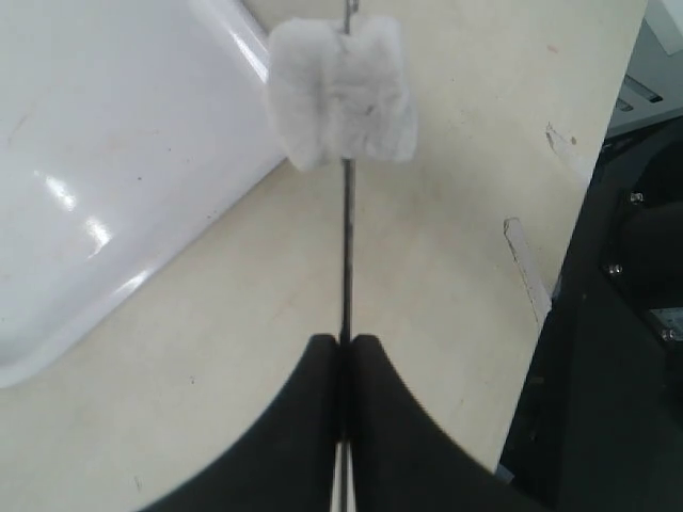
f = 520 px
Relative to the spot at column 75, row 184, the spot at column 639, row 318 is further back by 6.6 inches.
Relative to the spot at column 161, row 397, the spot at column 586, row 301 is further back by 5.8 inches.
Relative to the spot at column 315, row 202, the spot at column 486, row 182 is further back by 3.3 inches.
